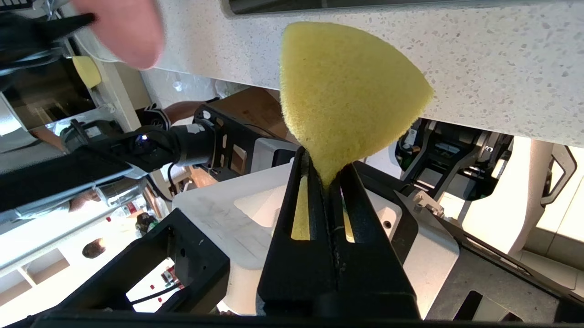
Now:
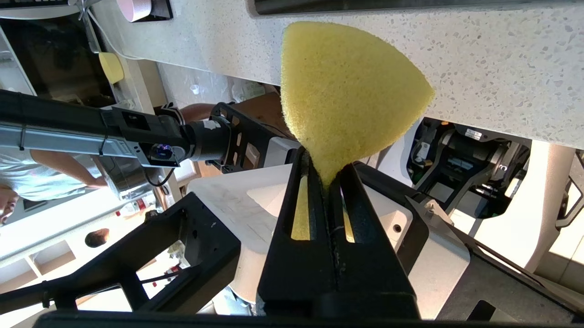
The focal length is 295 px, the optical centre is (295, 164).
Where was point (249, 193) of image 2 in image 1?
[236, 204]
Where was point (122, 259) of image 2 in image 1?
[110, 283]
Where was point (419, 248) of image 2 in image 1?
[410, 243]
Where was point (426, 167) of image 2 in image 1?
[415, 153]
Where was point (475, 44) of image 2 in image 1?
[454, 42]
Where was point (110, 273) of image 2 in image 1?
[99, 298]
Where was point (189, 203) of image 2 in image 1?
[175, 220]
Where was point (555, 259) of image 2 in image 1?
[541, 234]
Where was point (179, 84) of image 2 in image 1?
[161, 82]
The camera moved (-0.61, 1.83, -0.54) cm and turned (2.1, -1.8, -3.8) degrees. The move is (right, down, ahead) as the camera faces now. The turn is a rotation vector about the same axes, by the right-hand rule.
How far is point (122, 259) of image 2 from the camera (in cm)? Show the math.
In image 1: (110, 283)
Lens distortion: small
Corrected for the turn = (110, 283) rotated by (-2.1, 1.8, 3.8) degrees = (112, 281)
Parallax in y = 281 - 259 = 22 px
Pixels from centre = 281 - 164 = 117 px
Depth = (focal length * move down - pixels from centre * move ahead) / parallax = (295 * 1.83 - 117 * (-0.54)) / 22 = (539.85 - (-63.18)) / 22 = 603.03 / 22 = 27.4 cm
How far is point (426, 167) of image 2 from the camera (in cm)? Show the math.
In image 1: (415, 153)
Lens distortion: small
Corrected for the turn = (415, 153) rotated by (-2.1, 1.8, 3.8) degrees = (426, 172)
Parallax in y = 172 - 167 = 5 px, too small to triangulate
Depth by eye: about 103.5 cm
